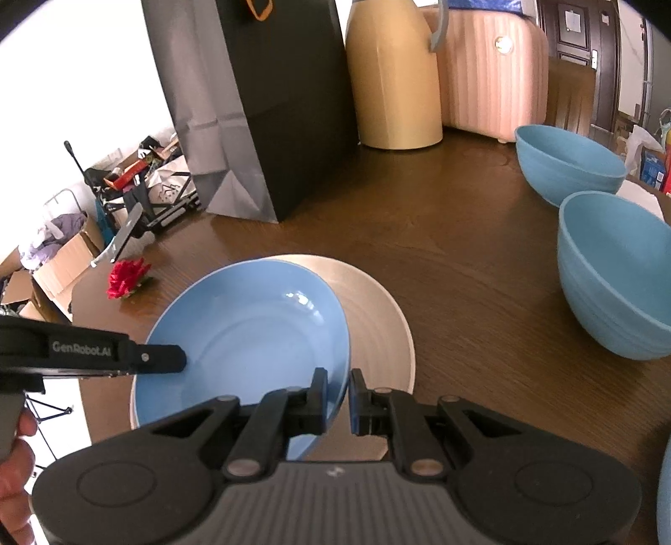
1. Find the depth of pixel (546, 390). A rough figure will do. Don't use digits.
Seventeen centimetres.
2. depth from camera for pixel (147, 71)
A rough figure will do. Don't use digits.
One hundred fifty-one centimetres.
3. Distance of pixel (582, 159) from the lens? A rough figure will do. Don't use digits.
Twenty-nine centimetres.
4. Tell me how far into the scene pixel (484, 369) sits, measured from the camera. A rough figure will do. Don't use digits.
Nineteen centimetres.
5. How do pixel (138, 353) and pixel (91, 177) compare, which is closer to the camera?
Pixel (138, 353).
